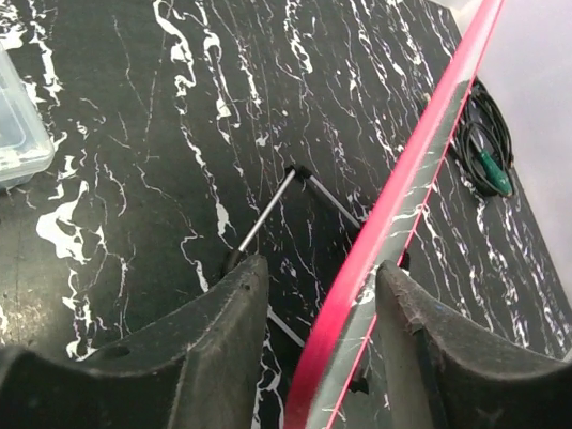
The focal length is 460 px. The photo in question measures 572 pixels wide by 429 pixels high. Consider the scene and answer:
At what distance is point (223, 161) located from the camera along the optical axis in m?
0.417

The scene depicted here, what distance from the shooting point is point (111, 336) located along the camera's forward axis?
1.017 feet

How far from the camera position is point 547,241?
2.927ft

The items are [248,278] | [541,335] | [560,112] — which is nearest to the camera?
[248,278]

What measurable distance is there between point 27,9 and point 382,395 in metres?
0.443

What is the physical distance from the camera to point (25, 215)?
0.301 metres

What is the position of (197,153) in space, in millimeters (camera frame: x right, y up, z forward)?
(-74, 52, 401)

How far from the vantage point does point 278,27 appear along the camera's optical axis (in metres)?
0.532

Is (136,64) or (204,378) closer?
(204,378)

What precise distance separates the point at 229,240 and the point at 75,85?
164mm

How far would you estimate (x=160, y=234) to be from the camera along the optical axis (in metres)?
0.355

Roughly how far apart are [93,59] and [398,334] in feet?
1.157

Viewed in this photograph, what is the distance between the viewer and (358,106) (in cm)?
58.7

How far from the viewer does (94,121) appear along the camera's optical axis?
1.153ft

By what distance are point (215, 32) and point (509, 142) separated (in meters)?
0.658

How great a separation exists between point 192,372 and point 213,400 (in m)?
0.013

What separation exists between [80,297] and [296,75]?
1.105 feet

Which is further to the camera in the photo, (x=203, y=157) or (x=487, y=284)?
(x=487, y=284)

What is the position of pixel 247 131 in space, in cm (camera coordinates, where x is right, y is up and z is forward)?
(-3.6, 8.0, 44.7)

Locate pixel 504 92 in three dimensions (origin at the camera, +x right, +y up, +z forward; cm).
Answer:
(45.4, 25.4, 91.8)

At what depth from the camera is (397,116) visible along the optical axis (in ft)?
2.116

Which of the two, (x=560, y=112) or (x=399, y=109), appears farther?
(x=560, y=112)

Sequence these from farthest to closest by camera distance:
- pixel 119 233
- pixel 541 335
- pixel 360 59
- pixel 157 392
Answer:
pixel 541 335
pixel 360 59
pixel 119 233
pixel 157 392
